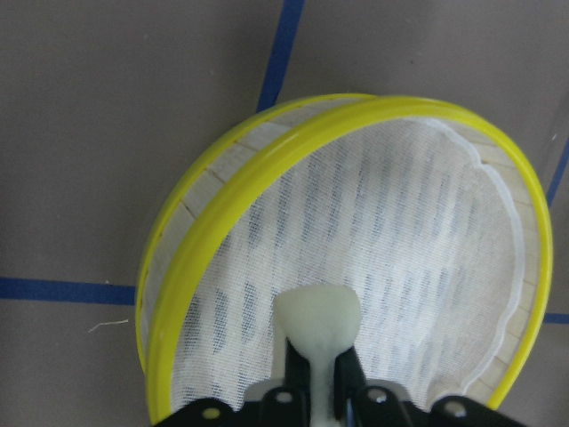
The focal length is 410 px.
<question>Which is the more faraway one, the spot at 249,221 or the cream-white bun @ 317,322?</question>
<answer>It would be the spot at 249,221.</answer>
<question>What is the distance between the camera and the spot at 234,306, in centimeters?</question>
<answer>20.0 centimeters or so.</answer>
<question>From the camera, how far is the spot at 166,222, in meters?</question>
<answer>0.185 meters or so.</answer>
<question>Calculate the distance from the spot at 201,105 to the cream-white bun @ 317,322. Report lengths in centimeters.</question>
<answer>Roughly 11.5 centimeters in a straight line.</answer>
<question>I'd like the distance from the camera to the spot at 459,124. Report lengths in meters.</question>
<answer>I'd say 0.193 meters.</answer>
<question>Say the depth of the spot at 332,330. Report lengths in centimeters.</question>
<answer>Depth: 13.8 centimeters.</answer>
